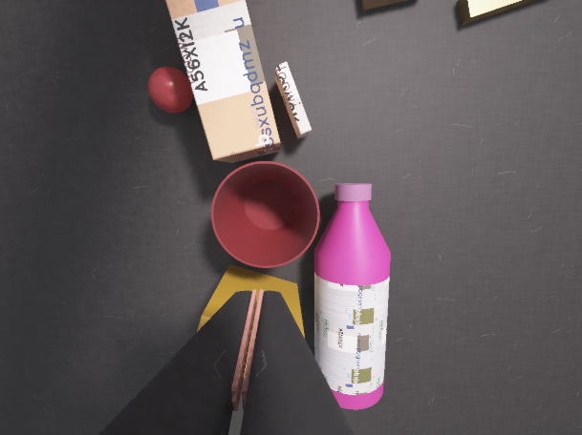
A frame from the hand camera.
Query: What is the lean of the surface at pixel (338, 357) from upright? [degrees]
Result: 61
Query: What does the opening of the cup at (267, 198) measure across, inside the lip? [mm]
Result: 73
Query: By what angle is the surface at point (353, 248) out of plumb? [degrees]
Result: 60
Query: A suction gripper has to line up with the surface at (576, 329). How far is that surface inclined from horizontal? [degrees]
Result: 0
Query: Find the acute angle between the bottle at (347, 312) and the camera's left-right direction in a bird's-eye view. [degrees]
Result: 89
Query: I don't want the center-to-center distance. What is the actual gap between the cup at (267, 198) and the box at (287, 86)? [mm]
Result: 32
